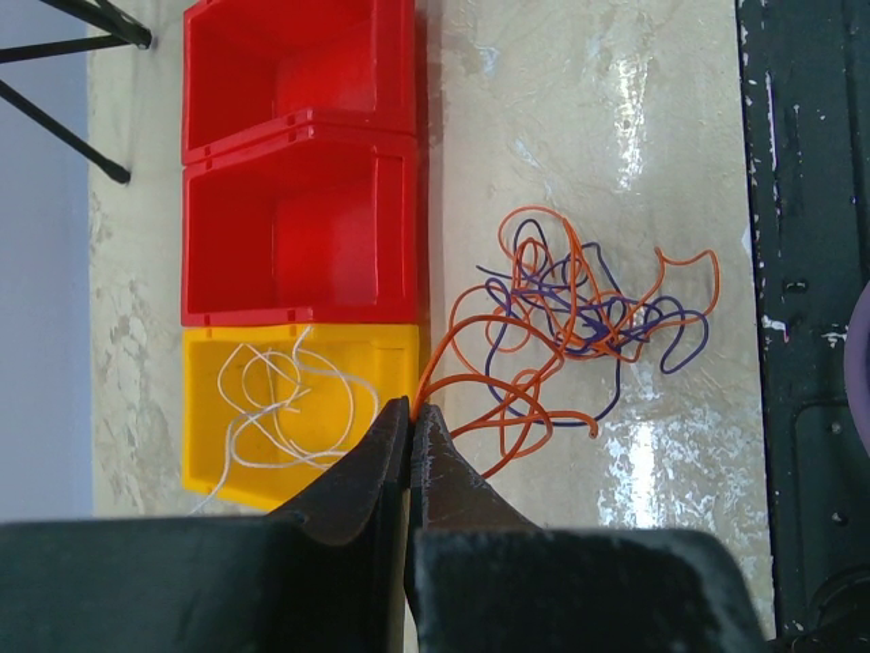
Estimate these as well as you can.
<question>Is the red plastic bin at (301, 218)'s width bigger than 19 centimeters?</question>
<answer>No</answer>
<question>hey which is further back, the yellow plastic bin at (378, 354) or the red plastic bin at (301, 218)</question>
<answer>The red plastic bin</answer>
